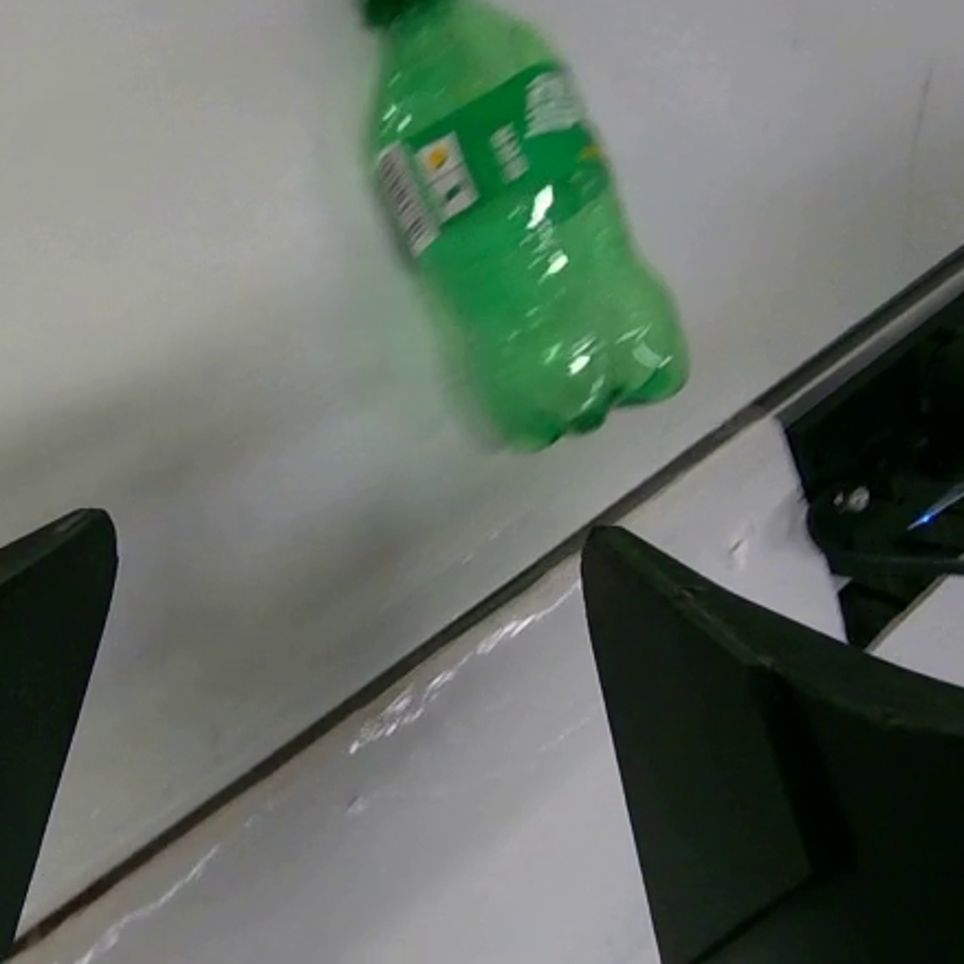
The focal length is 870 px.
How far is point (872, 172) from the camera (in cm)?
38.1
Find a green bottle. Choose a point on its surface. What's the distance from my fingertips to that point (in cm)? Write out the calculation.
Where the fingertips would meet: at (343, 540), depth ≈ 14.9 cm
Green bottle: at (489, 159), depth ≈ 23.1 cm
Ahead = object depth − fingertip depth = 23.1 − 14.9 = 8.2 cm
Right of the fingertips ≈ 3.6 cm
Down from the fingertips ≈ -9.3 cm
Straight-line distance = √(ahead² + right² + down²) = √(8.2² + 3.6² + (-9.3)²) = 12.9 cm
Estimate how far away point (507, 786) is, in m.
0.29
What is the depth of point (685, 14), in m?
0.33
